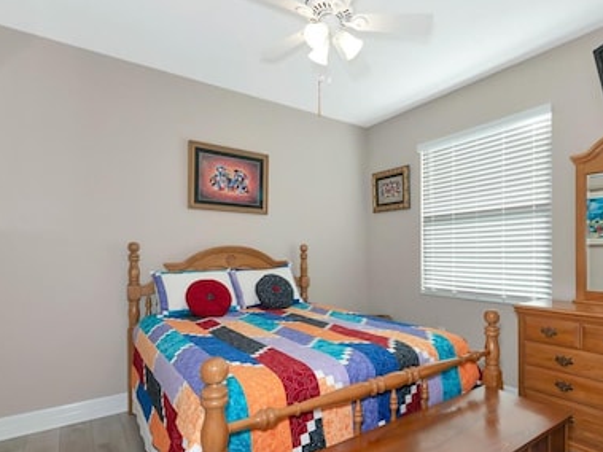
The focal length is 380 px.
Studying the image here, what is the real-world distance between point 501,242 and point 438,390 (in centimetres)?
176

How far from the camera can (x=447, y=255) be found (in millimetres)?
3479

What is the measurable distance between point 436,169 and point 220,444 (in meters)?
3.20

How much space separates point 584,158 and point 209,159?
9.58 ft

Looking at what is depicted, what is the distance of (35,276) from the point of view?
114 inches

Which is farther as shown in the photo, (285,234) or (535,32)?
(285,234)

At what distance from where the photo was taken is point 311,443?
1360mm

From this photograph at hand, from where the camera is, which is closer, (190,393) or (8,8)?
(190,393)

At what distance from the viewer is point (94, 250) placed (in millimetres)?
3082

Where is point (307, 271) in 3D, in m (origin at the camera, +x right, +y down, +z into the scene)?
(0.09, 0.49, 3.98)

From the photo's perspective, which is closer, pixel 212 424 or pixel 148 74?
pixel 212 424

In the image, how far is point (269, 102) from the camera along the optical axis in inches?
155

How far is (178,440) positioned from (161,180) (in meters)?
2.39

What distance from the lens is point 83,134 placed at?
312 cm

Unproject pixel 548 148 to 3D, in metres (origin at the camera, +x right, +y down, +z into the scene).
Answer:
(1.85, -0.57, 2.70)

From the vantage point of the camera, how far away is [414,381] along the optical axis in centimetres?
157

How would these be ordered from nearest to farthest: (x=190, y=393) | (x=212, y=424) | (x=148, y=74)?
(x=212, y=424), (x=190, y=393), (x=148, y=74)

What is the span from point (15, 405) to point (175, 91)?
260 centimetres

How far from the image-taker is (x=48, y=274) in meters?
2.92

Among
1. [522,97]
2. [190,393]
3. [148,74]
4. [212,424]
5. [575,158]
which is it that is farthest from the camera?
[148,74]

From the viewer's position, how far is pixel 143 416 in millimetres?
2295

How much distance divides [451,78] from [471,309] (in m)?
2.02

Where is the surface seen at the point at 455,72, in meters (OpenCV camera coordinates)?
(1.31, -1.26, 3.16)
